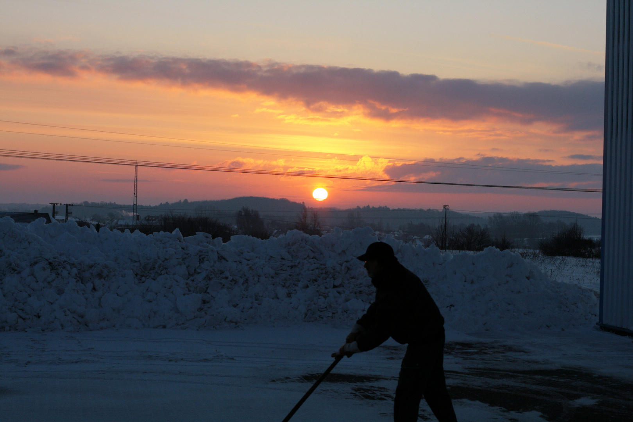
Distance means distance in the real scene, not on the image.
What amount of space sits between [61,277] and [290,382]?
23.4ft

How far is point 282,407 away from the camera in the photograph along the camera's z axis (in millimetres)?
5930

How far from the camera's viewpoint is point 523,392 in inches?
269

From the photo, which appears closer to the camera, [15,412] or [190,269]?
[15,412]

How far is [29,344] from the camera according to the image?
9141mm

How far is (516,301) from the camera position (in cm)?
1280

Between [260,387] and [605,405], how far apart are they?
437 cm

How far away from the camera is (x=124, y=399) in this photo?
602 centimetres

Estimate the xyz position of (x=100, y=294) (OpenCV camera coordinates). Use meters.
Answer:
(-4.86, 1.87, 11.47)

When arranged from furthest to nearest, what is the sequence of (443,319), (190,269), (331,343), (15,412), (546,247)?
(546,247) → (190,269) → (331,343) → (15,412) → (443,319)

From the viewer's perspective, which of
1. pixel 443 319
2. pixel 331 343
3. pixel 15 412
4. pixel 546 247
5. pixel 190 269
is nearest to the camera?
pixel 443 319

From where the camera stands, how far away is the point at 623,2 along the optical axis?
1133 cm

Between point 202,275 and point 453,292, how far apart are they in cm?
639

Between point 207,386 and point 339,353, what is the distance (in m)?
3.08

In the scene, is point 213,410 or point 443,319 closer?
point 443,319

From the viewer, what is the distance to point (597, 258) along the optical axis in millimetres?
40906

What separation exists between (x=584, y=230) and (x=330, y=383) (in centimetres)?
6231

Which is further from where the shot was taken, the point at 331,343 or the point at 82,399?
the point at 331,343

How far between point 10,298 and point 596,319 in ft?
44.8

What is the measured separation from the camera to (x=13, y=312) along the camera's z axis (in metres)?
10.5

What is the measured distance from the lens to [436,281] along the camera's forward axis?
13.8 metres

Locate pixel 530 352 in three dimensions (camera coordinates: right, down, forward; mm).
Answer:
(3959, 2626, 9469)

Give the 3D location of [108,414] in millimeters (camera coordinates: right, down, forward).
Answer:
(-2250, 2199, 5512)
